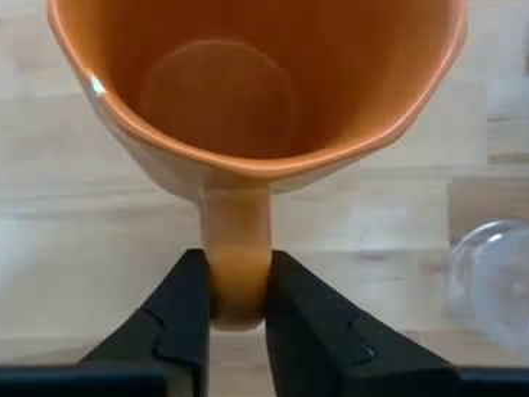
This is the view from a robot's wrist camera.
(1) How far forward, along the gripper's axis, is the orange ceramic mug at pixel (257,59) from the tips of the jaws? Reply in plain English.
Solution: The orange ceramic mug at pixel (257,59): 49 mm.
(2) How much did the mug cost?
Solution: Can't tell from the photo.
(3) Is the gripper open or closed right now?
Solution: The gripper is closed around the mug's handle.
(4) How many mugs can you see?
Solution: There is one mug in view.
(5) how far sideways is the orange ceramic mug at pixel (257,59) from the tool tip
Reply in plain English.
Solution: Best guess: 7 mm to the right.
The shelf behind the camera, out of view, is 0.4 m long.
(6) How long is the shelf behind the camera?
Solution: 0.4 m
